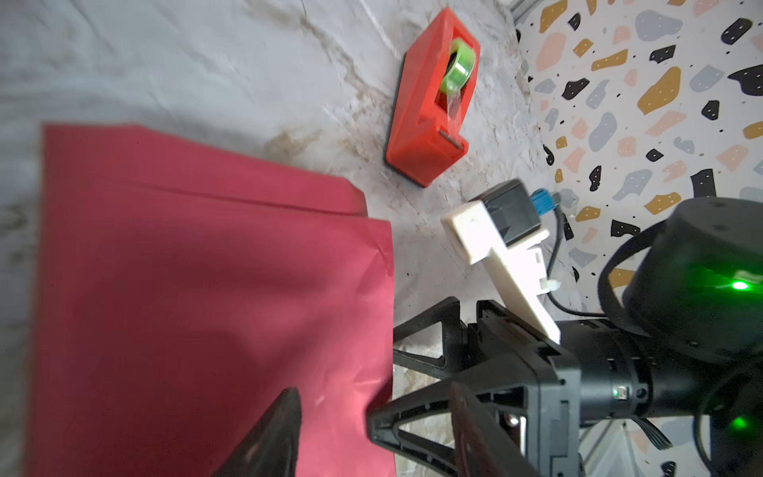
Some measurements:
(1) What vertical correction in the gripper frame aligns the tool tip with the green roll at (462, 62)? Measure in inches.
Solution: It's 4.9 in up.
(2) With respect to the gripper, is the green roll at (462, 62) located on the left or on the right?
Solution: That's right.
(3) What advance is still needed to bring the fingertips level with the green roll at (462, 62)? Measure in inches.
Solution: Approximately 9.5 in.
